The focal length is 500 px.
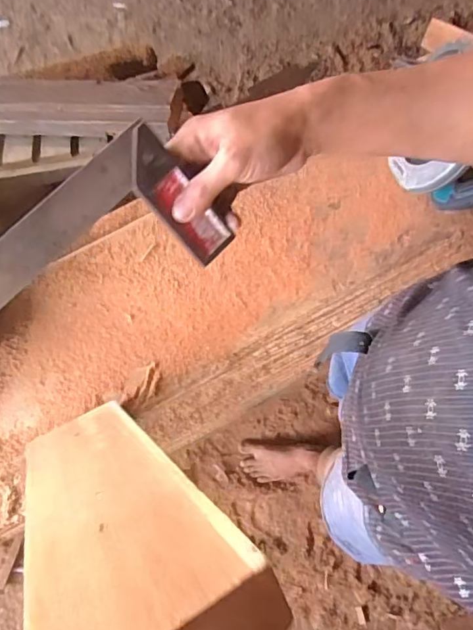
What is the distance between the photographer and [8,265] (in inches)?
14.96

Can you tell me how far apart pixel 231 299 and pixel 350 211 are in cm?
25.3

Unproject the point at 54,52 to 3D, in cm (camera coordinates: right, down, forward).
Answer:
(-65.6, -95.3, 187.7)

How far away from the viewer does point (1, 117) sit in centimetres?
91.5

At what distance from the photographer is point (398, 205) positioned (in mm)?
847

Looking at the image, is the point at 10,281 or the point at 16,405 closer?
the point at 10,281

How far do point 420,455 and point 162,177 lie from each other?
28.9cm

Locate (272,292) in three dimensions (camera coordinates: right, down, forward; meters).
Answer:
(0.062, -0.035, 0.829)

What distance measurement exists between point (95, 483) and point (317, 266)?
1.631 feet

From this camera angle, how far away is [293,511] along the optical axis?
1.35 metres

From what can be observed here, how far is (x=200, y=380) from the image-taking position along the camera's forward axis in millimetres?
816

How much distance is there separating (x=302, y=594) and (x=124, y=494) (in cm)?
107.8

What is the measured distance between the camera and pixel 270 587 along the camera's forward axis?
0.28m

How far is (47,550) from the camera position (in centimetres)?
39.1

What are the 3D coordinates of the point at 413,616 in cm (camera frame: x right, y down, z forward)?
(46.4, 79.0, 127.7)

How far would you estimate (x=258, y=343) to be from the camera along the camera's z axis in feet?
2.68

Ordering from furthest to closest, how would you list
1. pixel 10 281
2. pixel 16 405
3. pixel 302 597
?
pixel 302 597 > pixel 16 405 > pixel 10 281

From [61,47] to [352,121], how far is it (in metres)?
1.85

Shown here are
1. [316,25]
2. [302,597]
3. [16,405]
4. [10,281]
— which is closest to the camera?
[10,281]

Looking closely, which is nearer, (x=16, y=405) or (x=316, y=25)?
(x=16, y=405)

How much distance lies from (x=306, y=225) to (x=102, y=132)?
1.265 feet

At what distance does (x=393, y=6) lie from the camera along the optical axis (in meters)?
1.79

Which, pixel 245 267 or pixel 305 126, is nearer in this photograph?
pixel 305 126
